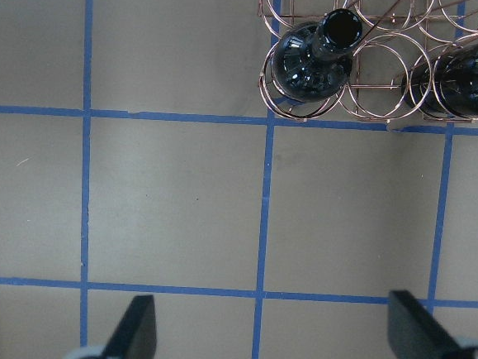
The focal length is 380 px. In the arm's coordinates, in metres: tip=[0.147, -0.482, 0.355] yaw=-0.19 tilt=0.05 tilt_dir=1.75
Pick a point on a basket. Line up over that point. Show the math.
Basket: at (371, 115)
Where the gripper would land: (255, 190)
Offset right in the image ~ 0.139 m
Offset up in the image ~ 0.095 m
Image right, in the arm's axes = (cos(yaw), sin(yaw)) = (cos(-0.19), sin(-0.19)) = (0.982, -0.189)
Image up, in the arm's axes = (-sin(yaw), cos(yaw)) = (0.189, 0.982)
Move = offset right * image right + offset up * image up = 0.139 * (0.982, -0.189) + 0.095 * (0.189, 0.982) = (0.154, 0.067) m
Target = tip + move = (0.147, -0.482) + (0.154, 0.067) = (0.301, -0.415) m
Length of the move = sqrt(0.154**2 + 0.067**2) = 0.168 m
Lined up already (within 0.02 m)? 0.168 >= 0.02, so no
